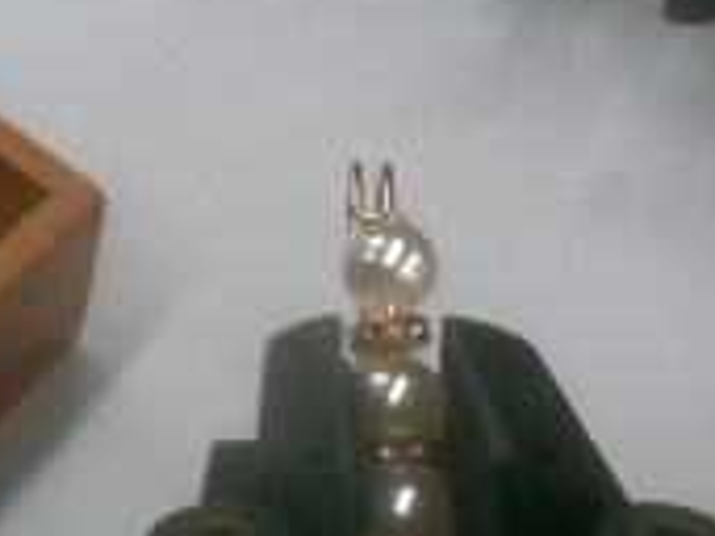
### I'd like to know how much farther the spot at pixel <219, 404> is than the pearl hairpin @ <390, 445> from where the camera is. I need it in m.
0.107 m

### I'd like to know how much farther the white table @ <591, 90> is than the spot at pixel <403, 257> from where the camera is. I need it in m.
0.208 m

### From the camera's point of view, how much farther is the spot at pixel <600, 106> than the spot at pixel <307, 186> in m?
0.067 m

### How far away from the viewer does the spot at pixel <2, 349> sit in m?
0.156 m

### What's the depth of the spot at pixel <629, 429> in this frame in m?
0.239 m

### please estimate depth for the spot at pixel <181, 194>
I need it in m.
0.230 m

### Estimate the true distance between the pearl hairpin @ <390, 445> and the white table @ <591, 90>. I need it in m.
0.249 m

